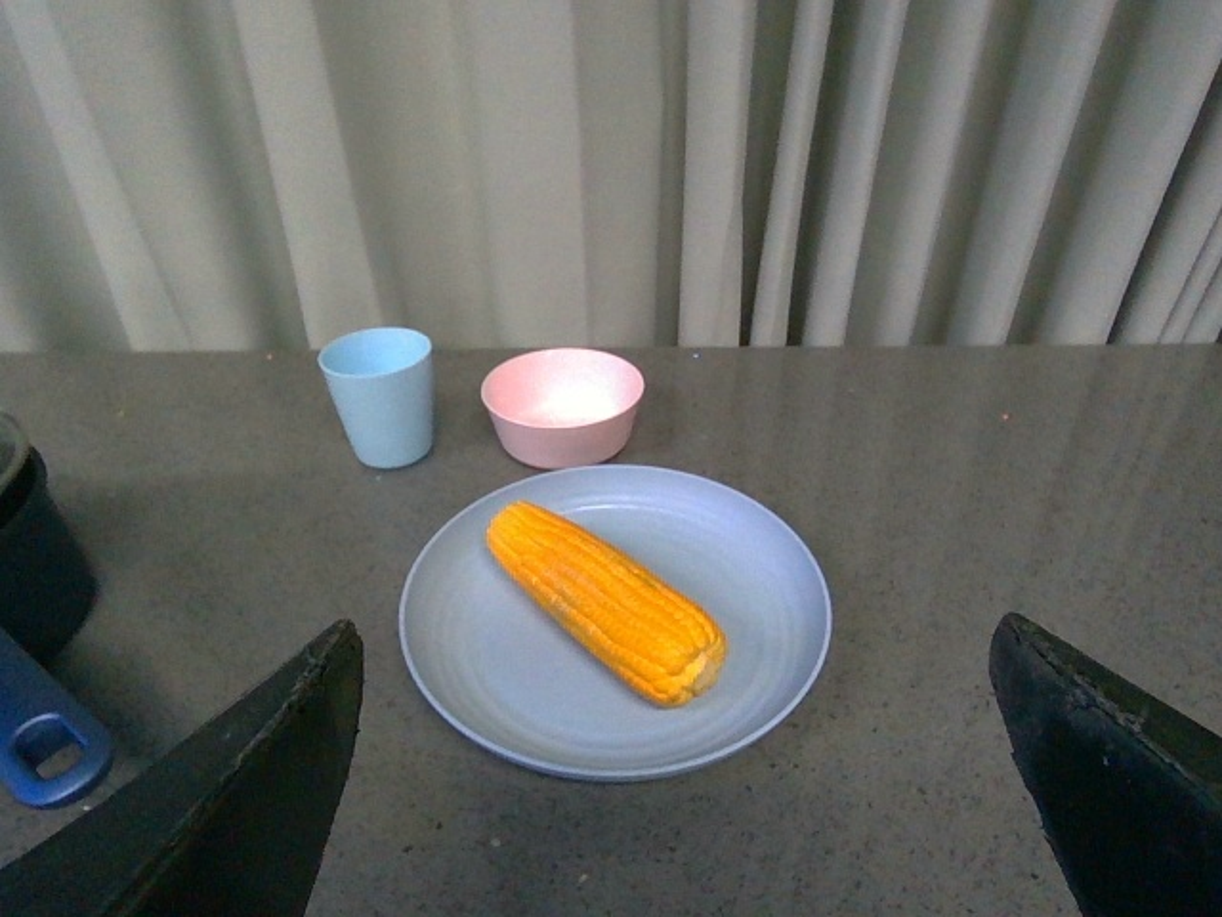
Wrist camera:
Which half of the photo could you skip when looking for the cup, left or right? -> right
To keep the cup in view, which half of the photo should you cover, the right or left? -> right
